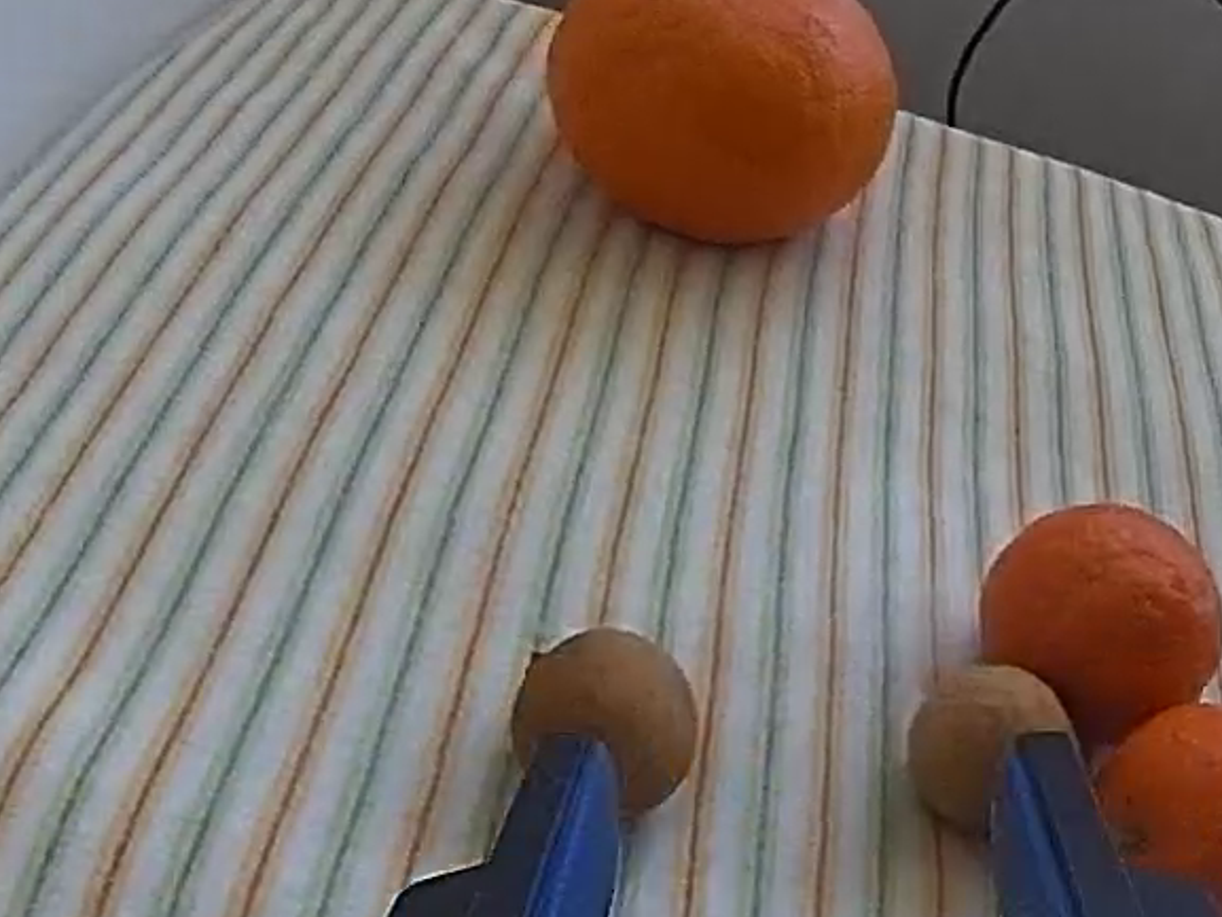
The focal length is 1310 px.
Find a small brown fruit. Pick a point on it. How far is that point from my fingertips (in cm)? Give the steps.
Where the fingertips would meet: pixel (803, 772), depth ≈ 13.1 cm
Small brown fruit: pixel (613, 693), depth ≈ 16.0 cm
Forward = object depth − fingertip depth = 16.0 − 13.1 = 2.9 cm
Right of the fingertips ≈ -2.4 cm
Down from the fingertips ≈ -0.2 cm
Straight-line distance = √(forward² + right² + down²) = √(2.9² + (-2.4)² + (-0.2)²) = 3.8 cm
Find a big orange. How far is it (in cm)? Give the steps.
Location: (719, 81)
Edges: (547, 95), (894, 95)
Apparent size = 894 − 547 = 347 px
Physical size ≈ 7.0 cm
Distance = focal length × physical size ÷ apparent size = 1310 × 7.0 ÷ 347 = 26.4 cm
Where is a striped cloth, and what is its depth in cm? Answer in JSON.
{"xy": [47, 712], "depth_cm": 15.1}
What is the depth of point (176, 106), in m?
0.26
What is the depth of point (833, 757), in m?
0.19
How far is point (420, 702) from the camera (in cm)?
17.4
